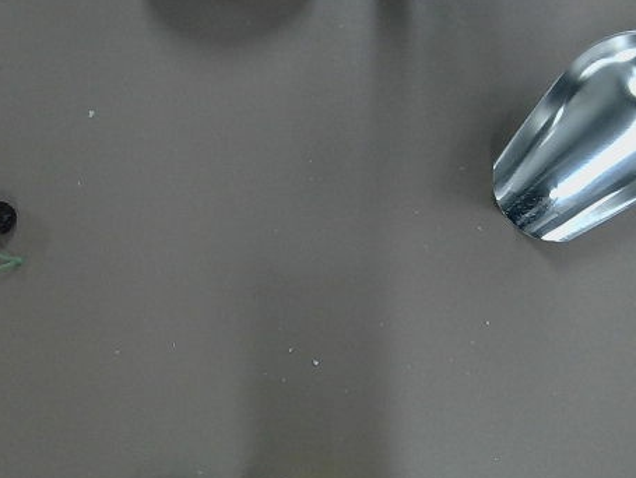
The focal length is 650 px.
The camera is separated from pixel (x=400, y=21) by 45.9 centimeters.
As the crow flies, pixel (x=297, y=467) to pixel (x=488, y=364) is 14.5 centimeters.
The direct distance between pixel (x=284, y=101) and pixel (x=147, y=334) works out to 19.2 centimeters.
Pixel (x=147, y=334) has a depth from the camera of 46.8 centimeters.
